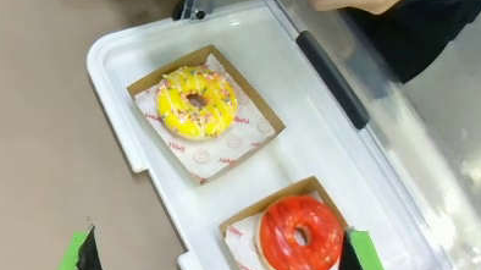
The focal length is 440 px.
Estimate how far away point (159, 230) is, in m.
0.456
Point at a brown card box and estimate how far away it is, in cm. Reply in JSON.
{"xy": [305, 187], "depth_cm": 48.1}
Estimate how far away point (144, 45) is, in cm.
54.5
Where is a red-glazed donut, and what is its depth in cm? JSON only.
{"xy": [292, 221], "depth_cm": 45.0}
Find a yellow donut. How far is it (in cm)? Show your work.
Pixel: (194, 97)
Endpoints: (156, 103), (237, 103)
Size in the image = 237 - 156 = 81 px
Actual size ~ 9.6 cm
Depth = focal length * actual size / size in the image = 440 * 9.6 / 81 = 52.1 cm
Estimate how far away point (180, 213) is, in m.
0.455
